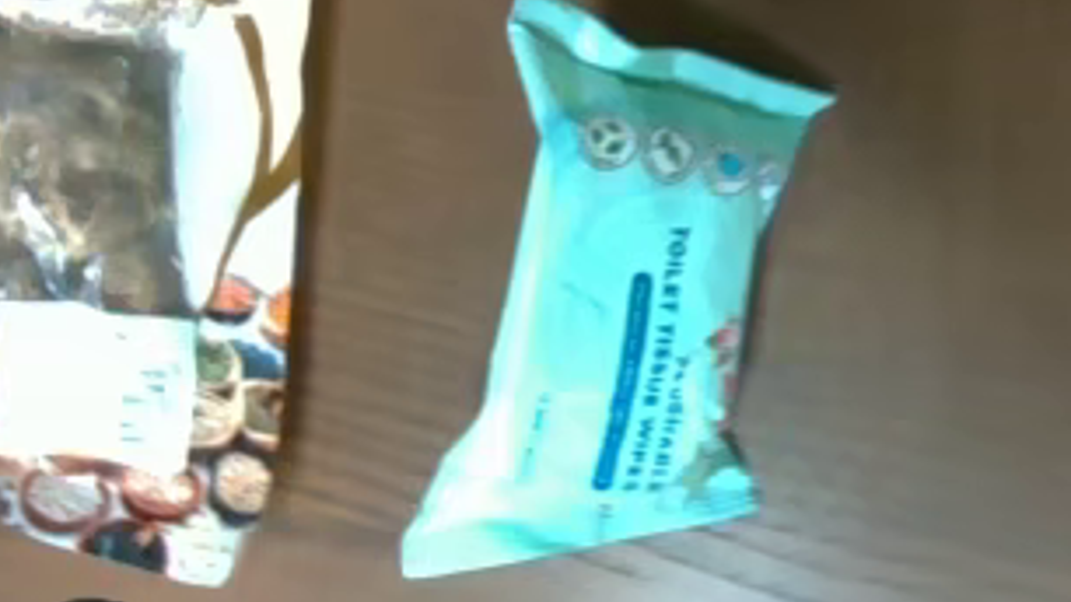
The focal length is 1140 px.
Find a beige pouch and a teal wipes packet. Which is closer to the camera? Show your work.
Beige pouch: at (8, 351), depth ≈ 27.8 cm
Teal wipes packet: at (593, 460), depth ≈ 25.1 cm
Comparison: 25.1 < 27.8
Closer to the camera: teal wipes packet
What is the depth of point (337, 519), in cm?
30.7
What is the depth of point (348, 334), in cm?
30.6
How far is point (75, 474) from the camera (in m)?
0.288
